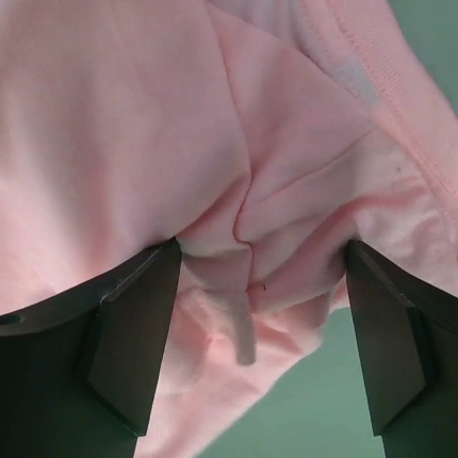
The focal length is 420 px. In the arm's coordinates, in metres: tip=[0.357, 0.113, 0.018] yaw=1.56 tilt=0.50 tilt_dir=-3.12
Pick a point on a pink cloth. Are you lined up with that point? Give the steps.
Pink cloth: at (233, 100)
Going straight down, the gripper lands at: (259, 252)
Gap right in the picture ≈ -0.007 m
Gap up in the picture ≈ 0.054 m
Picture right, in the arm's axes = (cos(yaw), sin(yaw)) = (cos(1.56), sin(1.56)) = (0.011, 1.000)
Picture up, in the arm's axes = (-sin(yaw), cos(yaw)) = (-1.000, 0.011)
Move = gap right * picture right + gap up * picture up = -0.007 * (0.011, 1.000) + 0.054 * (-1.000, 0.011) = (-0.054, -0.006) m
Target = tip + move = (0.357, 0.113) + (-0.054, -0.006) = (0.303, 0.107) m
Distance to move = sqrt((-0.054)^2 + (-0.006)^2) = 0.054 m
Lined up (within 0.02 m)? 0.054 >= 0.02, so no
